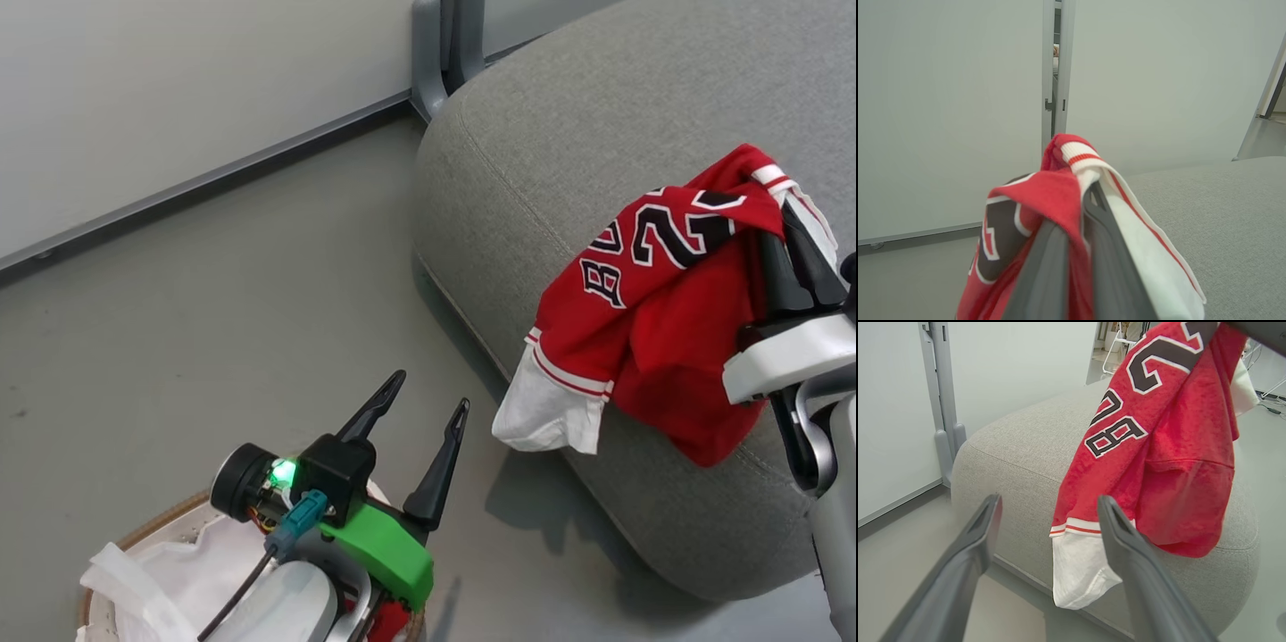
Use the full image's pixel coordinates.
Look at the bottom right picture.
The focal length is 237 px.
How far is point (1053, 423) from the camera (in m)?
0.484
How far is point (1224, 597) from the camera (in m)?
0.305
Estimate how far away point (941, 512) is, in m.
0.744
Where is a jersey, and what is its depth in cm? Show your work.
Position in the image: (1160, 444)
Edges: (1078, 447), (1231, 490)
Apparent size = √((1231 - 1078)² + (490 - 447)²) = 159 px
Actual size ≈ 14.4 cm
Distance from the camera = focal length × actual size / apparent size = 237 × 14.4 / 159 = 21.5 cm
